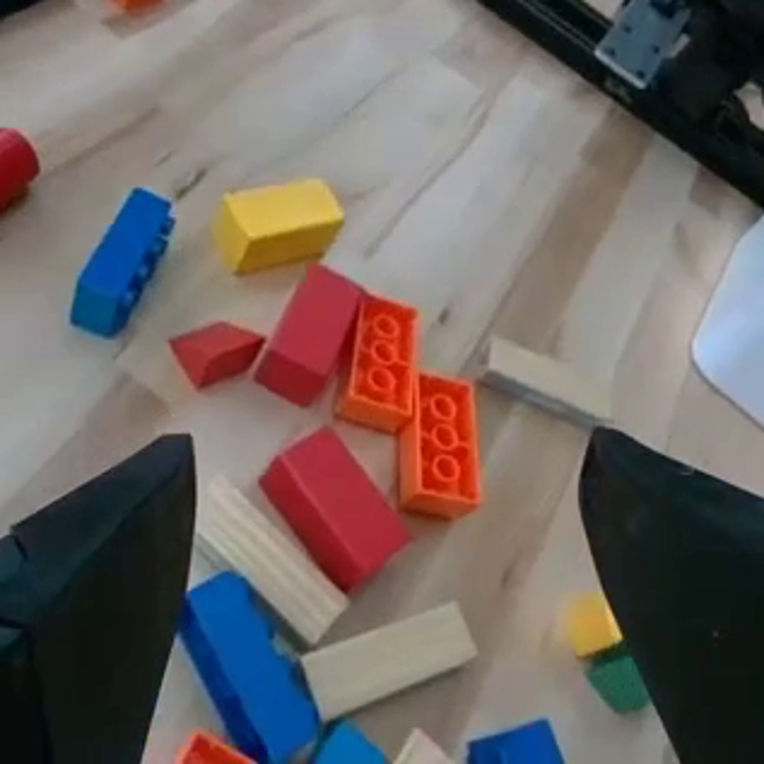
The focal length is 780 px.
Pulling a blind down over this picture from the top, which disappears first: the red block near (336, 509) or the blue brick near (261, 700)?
The red block
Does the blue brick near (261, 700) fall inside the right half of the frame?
No
